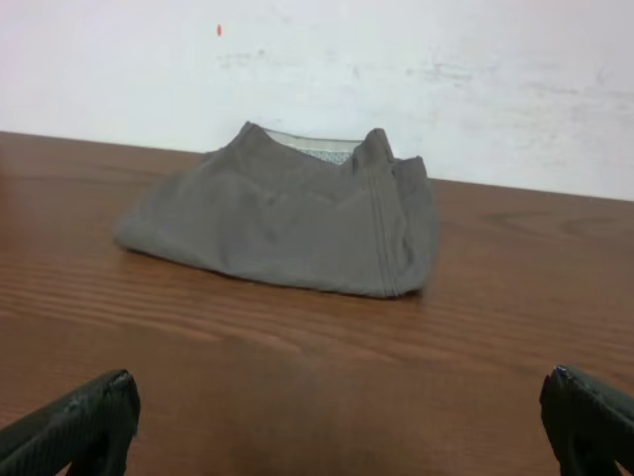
(1) How far in the gripper's pointing direction does the grey cloth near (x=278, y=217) lie beyond the fingertips (inches)? Answer in a sentence.
Solution: Along the gripper's pointing direction, the grey cloth lies ahead of the fingertips by 13.3 inches.
(2) left shift needed to align gripper with the grey cloth? Yes or no?
Solution: yes
